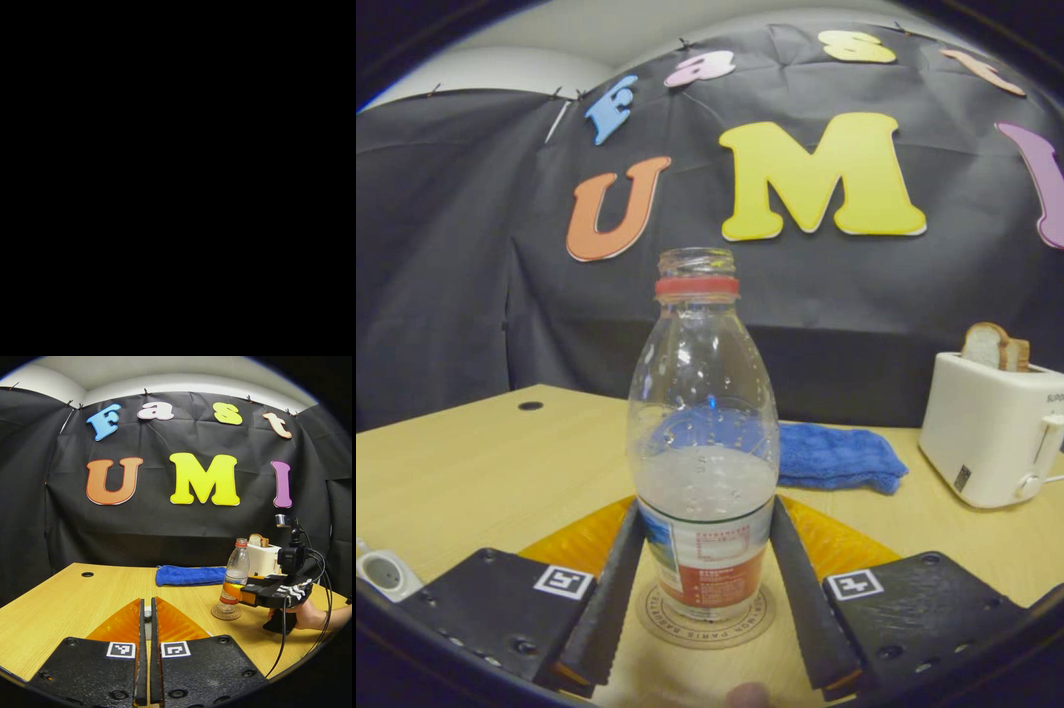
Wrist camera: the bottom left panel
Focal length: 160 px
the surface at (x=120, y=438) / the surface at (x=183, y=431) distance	36 centimeters
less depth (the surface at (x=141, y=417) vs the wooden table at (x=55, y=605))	the wooden table at (x=55, y=605)
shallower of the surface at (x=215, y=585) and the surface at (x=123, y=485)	the surface at (x=215, y=585)
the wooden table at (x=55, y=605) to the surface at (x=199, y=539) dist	64 centimeters
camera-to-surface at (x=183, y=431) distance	72 centimeters
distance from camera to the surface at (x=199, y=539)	74 centimeters
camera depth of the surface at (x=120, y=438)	73 centimeters
